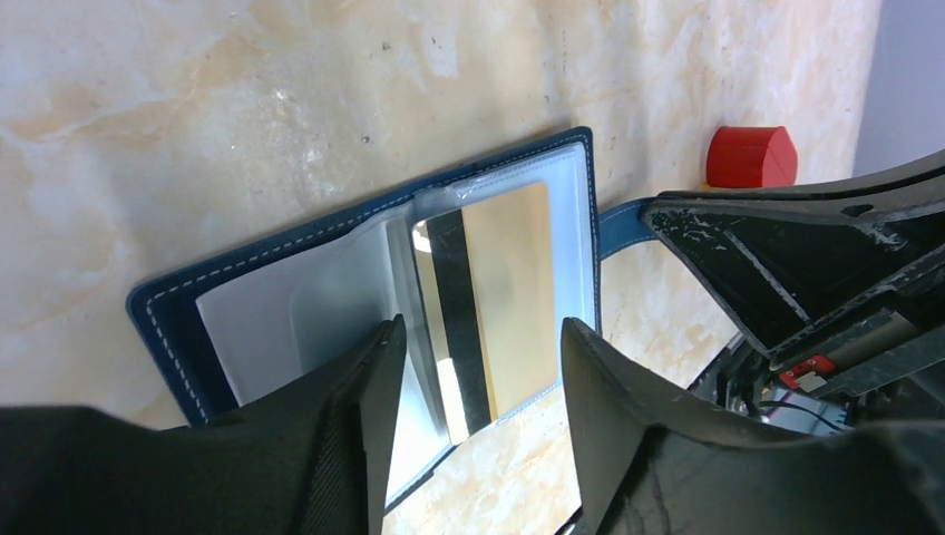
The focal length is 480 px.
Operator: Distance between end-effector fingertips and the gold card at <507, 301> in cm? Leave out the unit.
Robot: 2.2
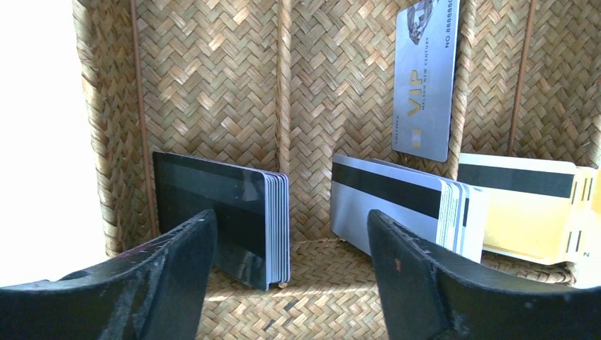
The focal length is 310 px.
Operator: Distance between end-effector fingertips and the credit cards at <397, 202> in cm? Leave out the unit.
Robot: 5.2
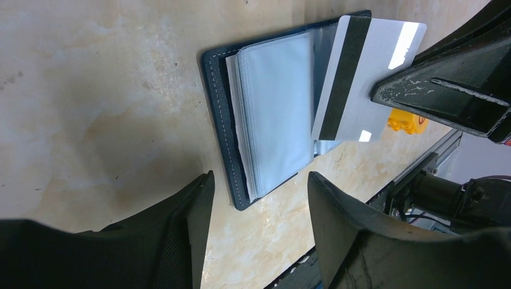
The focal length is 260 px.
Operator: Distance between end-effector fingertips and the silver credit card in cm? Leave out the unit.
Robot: 9.8
